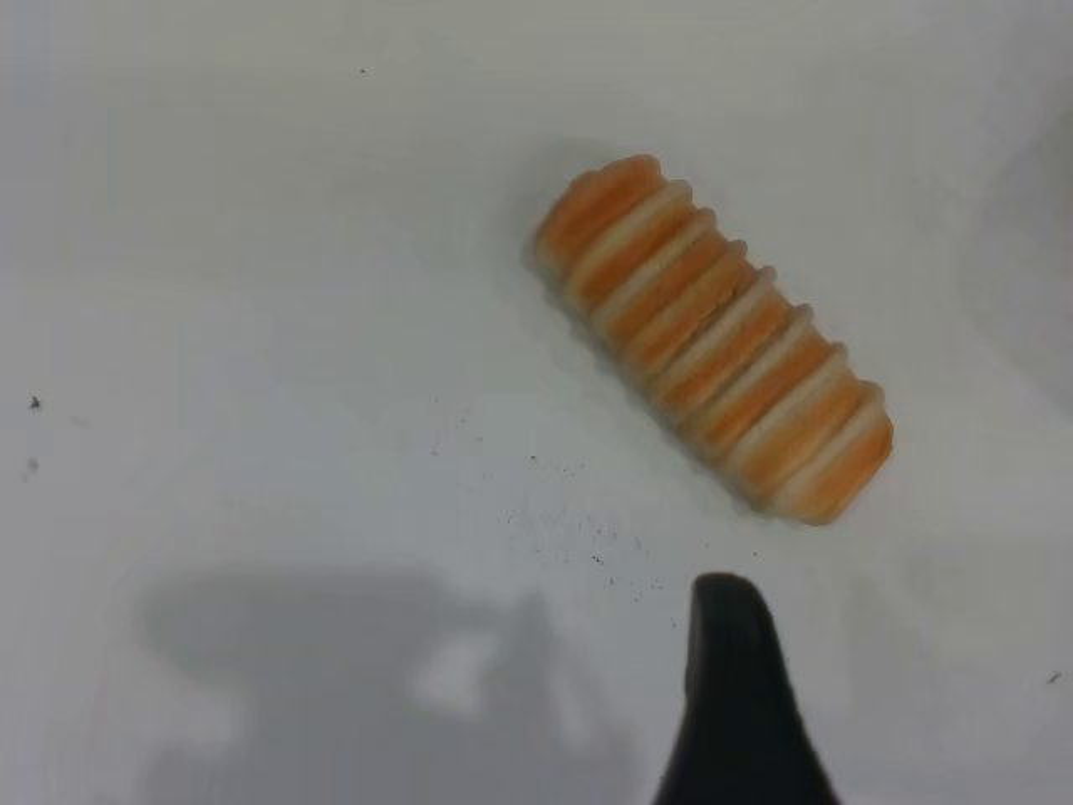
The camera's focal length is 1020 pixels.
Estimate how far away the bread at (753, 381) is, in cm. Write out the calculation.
Actual span ~ 13.1 cm
Edges: (574, 184), (856, 494)
Span in pixels = sqrt((856 - 574)**2 + (494 - 184)**2) = 419 px
Distance = focal length * actual span / span in pixels = 1020 * 13.1 / 419 = 31.9 cm
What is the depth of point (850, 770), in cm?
32.8
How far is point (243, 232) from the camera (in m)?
0.334
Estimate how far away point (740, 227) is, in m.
0.371
